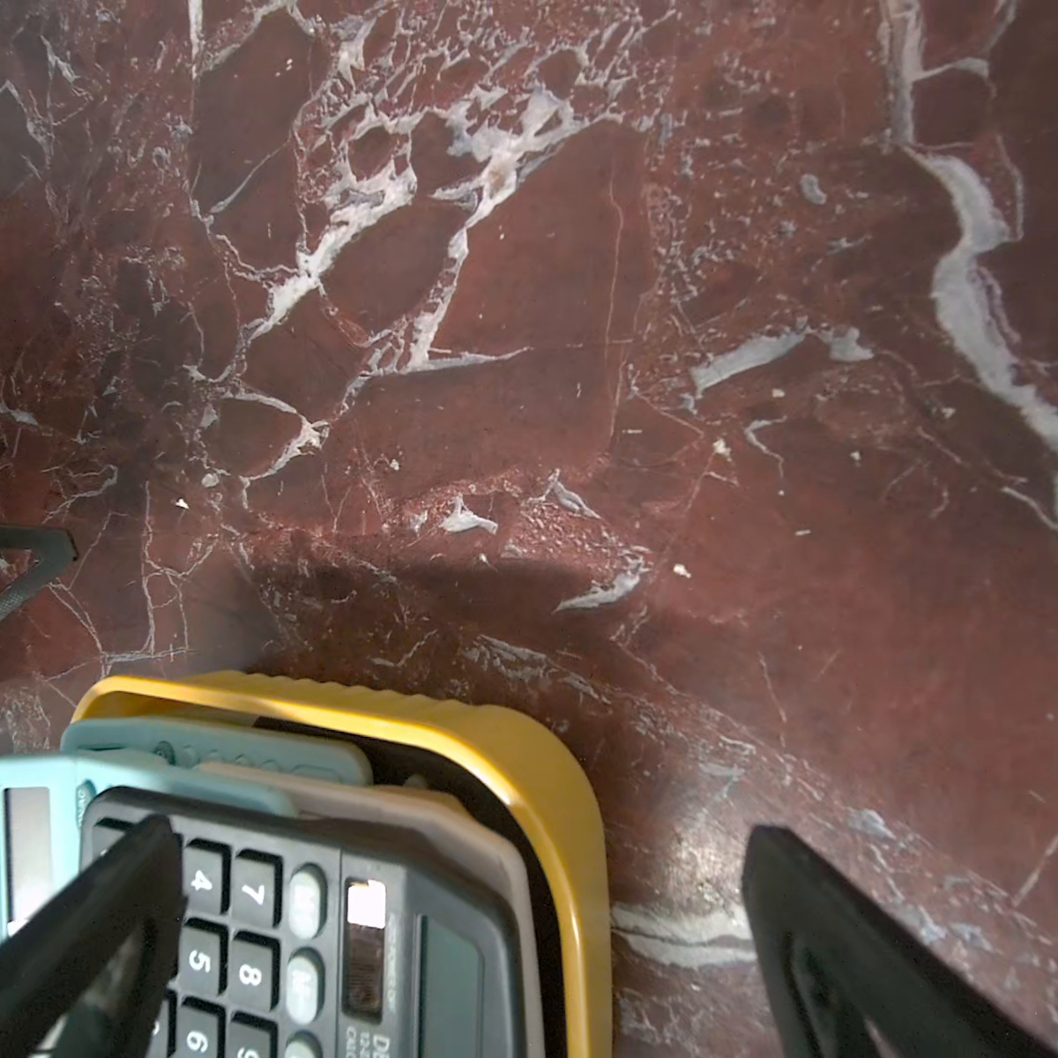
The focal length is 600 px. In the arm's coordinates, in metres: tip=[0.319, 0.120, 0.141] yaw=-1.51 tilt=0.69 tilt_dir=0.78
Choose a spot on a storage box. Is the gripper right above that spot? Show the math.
Storage box: at (543, 779)
Where the gripper would land: (638, 688)
Error right in the picture ~ -0.018 m
Error up in the picture ~ -0.018 m
Picture right, in the arm's axes = (cos(yaw), sin(yaw)) = (cos(-1.51), sin(-1.51)) = (0.061, -0.998)
Picture up, in the arm's axes = (-sin(yaw), cos(yaw)) = (0.998, 0.061)
Move = error right * picture right + error up * picture up = -0.018 * (0.061, -0.998) + (-0.018) * (0.998, 0.061) = (-0.019, 0.017) m
Target = tip + move = (0.319, 0.120) + (-0.019, 0.017) = (0.300, 0.137) m
Length of the move = sqrt((-0.019)**2 + 0.017**2) = 0.025 m
Lined up (within 0.02 m)? 0.025 >= 0.02, so no
